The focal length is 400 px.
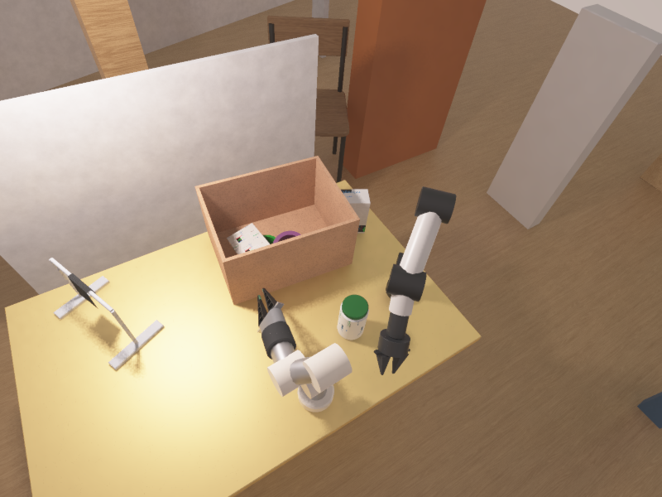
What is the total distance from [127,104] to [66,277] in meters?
0.53

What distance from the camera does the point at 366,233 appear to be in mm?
1409

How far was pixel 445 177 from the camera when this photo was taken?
263.5 centimetres

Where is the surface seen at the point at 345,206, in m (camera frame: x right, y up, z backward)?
(0.043, 0.125, -1.195)

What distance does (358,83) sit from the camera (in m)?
2.13

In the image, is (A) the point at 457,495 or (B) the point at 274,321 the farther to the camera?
(A) the point at 457,495

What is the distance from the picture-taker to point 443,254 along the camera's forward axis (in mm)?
2239

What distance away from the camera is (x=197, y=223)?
167.9cm

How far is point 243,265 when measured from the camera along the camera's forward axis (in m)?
1.08

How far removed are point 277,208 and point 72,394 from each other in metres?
0.80

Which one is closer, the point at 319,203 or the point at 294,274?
the point at 294,274

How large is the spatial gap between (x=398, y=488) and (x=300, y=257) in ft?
3.36

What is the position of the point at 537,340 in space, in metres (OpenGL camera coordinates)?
(1.007, -0.450, -1.949)

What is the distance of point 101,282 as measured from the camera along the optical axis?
1206mm

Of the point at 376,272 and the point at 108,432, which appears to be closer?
the point at 108,432

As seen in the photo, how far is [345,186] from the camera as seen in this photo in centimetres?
154.5

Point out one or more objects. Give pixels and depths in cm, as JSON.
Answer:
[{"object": "jar", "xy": [352, 316], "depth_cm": 105.3}]

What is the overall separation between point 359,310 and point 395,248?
381mm
